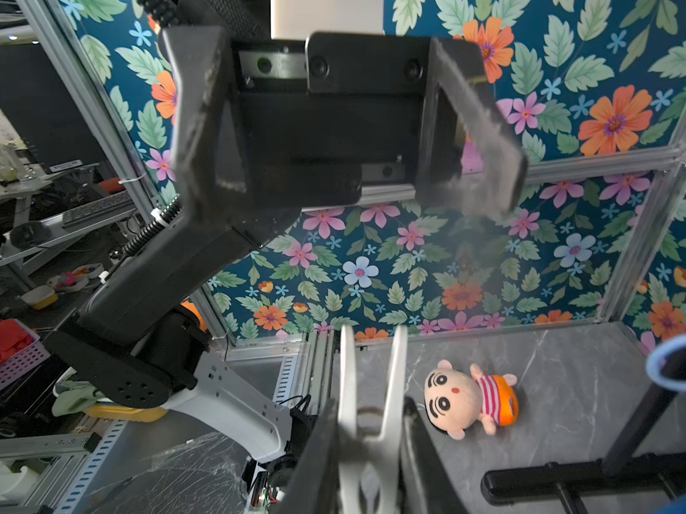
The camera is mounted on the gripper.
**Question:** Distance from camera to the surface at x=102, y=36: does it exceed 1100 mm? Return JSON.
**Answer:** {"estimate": false}

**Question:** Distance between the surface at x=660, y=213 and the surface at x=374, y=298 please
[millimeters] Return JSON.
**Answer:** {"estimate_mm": 613}

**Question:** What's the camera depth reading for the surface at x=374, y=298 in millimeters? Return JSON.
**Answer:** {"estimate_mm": 745}

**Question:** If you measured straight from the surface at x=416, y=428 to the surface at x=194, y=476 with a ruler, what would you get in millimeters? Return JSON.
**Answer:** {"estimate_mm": 696}

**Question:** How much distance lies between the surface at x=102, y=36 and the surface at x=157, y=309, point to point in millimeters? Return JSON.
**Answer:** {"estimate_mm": 466}

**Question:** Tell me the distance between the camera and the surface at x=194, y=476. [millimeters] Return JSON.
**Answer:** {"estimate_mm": 590}

